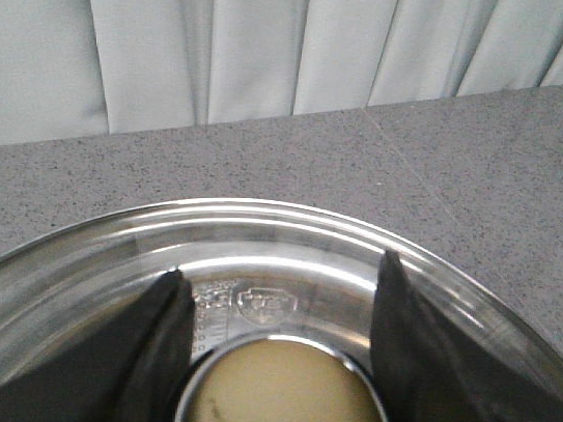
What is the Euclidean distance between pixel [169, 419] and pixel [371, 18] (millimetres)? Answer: About 472 millimetres.
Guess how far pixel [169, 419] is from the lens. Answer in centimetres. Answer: About 9.5 centimetres.
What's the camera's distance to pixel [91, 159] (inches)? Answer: About 18.0 inches.
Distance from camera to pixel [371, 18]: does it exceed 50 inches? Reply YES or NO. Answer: NO.
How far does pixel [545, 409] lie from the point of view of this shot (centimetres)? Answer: About 7.1 centimetres.
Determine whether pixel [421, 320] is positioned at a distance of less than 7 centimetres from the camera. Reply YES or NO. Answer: NO.
